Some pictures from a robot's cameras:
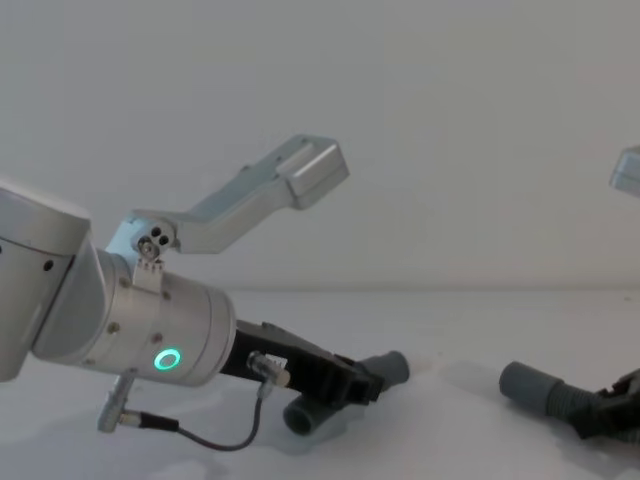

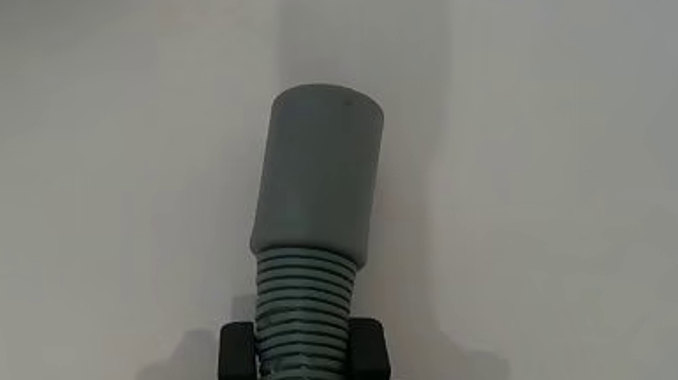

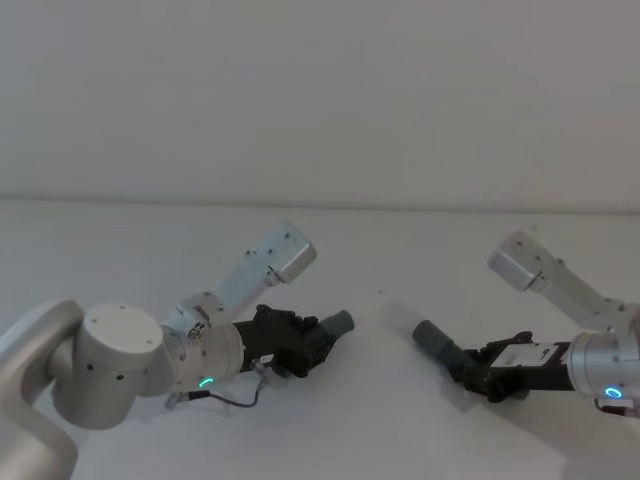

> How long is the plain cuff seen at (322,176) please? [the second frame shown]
Around 4.0 cm
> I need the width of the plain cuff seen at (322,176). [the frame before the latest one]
Around 2.7 cm
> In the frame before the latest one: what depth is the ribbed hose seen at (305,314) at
Around 16.0 cm
